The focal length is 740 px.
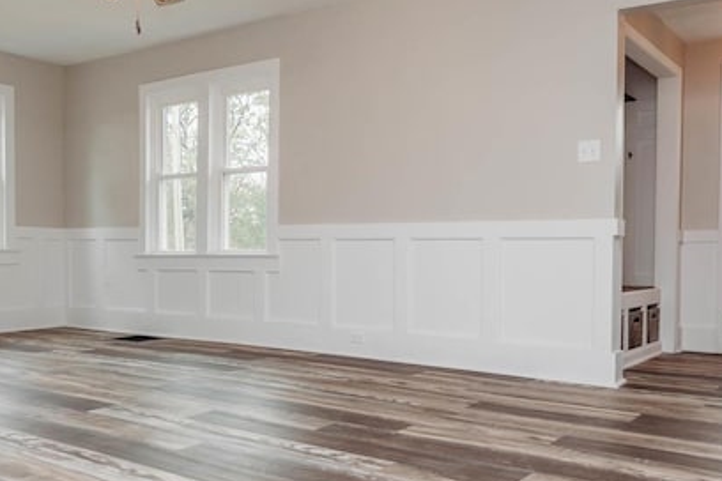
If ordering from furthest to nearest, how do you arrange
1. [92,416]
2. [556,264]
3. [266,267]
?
[266,267] > [556,264] > [92,416]

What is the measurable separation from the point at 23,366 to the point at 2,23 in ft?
9.46

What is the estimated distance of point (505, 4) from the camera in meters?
4.79

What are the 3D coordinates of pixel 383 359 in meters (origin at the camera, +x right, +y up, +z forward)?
(0.15, -0.84, 5.13)

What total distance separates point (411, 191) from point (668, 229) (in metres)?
2.20

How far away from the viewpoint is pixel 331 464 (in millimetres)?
2600

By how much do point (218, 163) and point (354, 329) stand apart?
6.36 ft

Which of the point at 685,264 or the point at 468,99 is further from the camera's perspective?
the point at 685,264

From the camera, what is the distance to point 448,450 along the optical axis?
9.26 ft

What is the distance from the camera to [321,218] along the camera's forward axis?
5552mm

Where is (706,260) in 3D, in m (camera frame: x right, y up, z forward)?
(2.71, -0.17, 5.92)

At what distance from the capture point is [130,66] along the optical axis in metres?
6.73

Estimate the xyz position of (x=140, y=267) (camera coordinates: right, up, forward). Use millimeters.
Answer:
(-2017, -252, 6619)

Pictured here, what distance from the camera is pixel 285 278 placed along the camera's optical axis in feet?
18.8

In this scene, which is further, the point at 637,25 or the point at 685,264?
the point at 685,264

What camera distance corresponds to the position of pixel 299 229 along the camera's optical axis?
18.5 feet

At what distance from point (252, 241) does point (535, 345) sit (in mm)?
2515

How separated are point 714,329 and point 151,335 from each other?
15.2ft

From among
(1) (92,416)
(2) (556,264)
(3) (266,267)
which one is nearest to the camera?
(1) (92,416)

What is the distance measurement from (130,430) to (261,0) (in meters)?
3.43

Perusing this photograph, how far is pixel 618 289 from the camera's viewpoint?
4.47m

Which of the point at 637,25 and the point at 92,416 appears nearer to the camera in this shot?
the point at 92,416

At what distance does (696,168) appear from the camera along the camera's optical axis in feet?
19.7
